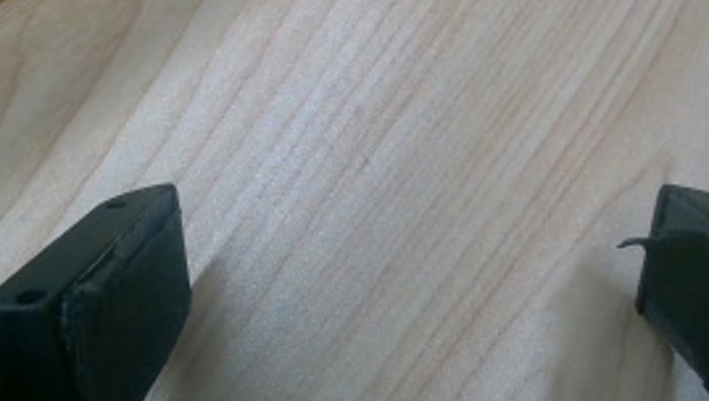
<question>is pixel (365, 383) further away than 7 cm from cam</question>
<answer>yes</answer>
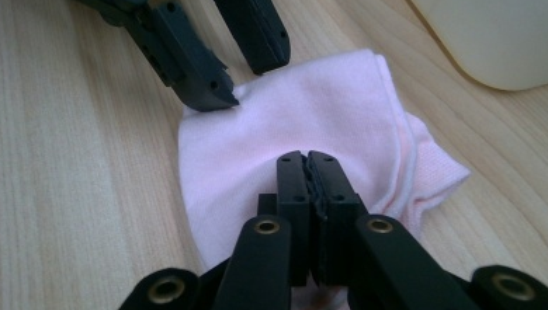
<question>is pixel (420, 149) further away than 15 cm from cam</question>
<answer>no</answer>
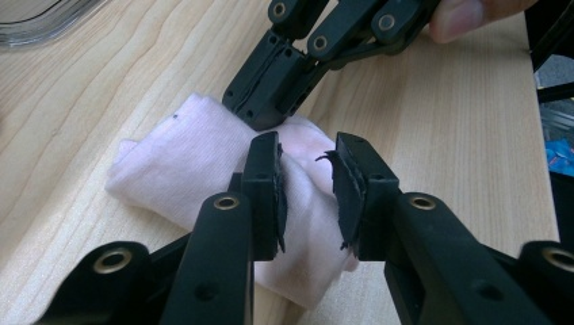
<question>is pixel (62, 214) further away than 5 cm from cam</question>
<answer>yes</answer>
